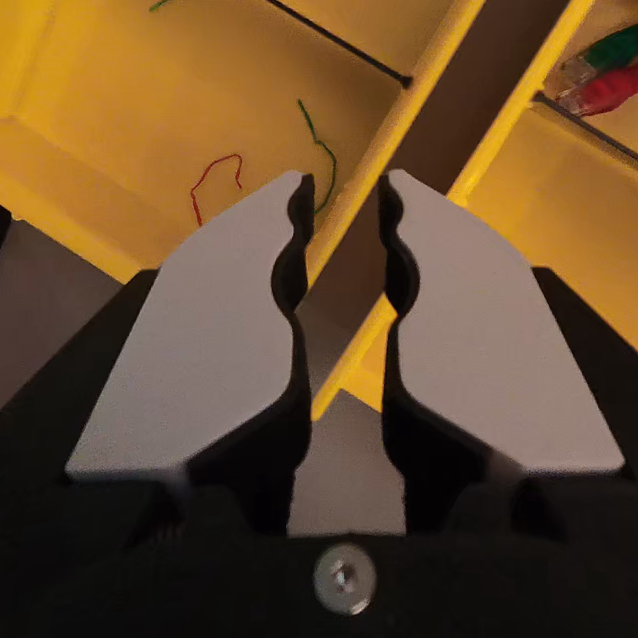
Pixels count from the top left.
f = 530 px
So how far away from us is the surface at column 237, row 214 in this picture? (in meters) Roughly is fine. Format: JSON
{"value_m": 0.11}
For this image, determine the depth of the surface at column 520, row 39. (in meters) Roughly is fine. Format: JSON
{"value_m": 0.22}
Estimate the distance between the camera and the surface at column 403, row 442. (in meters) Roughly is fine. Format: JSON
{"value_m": 0.08}
